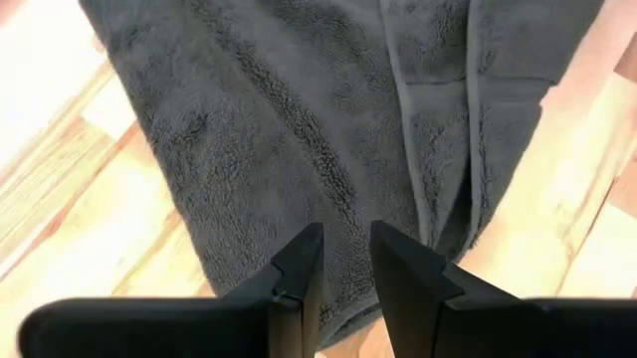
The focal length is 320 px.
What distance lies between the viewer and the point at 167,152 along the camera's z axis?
0.252 m

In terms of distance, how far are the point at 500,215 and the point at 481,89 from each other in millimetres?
102

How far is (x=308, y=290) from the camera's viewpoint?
63 mm

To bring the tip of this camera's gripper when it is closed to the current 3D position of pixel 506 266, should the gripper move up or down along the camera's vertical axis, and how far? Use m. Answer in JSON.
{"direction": "down", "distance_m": 0.045}

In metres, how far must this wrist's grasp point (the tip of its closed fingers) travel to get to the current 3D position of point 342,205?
0.133

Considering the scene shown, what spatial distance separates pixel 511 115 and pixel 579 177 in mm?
77

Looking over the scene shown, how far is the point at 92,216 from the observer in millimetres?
261

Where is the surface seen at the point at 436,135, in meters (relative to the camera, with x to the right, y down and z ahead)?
(0.089, -0.036, 0.249)

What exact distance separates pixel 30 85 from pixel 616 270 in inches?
20.20

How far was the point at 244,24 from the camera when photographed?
0.886ft

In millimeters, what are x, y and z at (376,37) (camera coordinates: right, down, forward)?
(46, -121, 268)

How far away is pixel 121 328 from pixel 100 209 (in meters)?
0.278

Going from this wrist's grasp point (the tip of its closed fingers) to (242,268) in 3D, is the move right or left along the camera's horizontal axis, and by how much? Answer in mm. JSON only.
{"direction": "left", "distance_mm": 68}

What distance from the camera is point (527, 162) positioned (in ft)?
0.863

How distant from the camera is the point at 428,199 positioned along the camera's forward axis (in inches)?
9.42

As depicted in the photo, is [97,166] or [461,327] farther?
[97,166]

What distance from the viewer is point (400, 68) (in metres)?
0.264

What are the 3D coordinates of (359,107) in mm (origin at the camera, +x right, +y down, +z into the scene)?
(31, -60, 259)

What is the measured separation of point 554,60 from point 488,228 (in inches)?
6.13

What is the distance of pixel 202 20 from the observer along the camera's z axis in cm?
27.2

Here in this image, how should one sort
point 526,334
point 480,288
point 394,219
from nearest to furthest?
point 526,334 → point 480,288 → point 394,219

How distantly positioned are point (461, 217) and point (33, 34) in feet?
1.352

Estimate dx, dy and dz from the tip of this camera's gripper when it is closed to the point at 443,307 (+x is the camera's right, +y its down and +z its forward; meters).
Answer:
(0.012, 0.003, -0.053)

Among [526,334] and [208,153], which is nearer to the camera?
[526,334]

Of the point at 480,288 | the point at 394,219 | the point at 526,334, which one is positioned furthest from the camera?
the point at 394,219

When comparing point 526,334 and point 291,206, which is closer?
point 526,334

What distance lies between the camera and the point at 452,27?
26.7 cm
